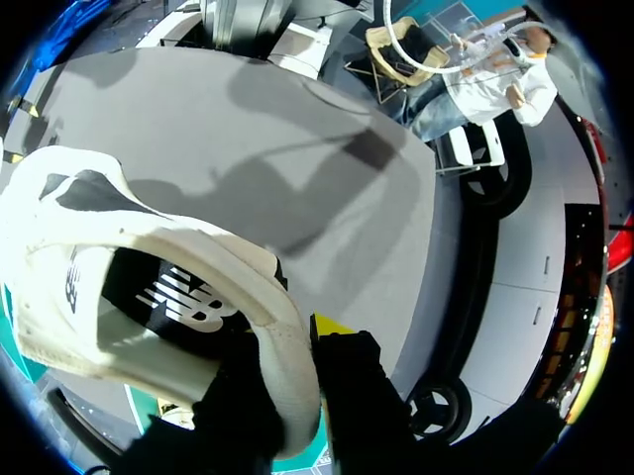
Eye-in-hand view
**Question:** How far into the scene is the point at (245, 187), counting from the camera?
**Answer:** 35.4 cm

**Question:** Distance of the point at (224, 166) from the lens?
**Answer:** 33.9 cm

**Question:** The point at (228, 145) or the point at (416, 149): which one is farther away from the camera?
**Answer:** the point at (416, 149)

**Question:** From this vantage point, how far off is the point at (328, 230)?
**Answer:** 41.6 cm

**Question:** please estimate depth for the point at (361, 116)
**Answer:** 44.8 cm

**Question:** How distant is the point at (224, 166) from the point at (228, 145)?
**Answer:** 4.2 cm

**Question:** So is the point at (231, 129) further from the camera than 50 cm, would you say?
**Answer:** no

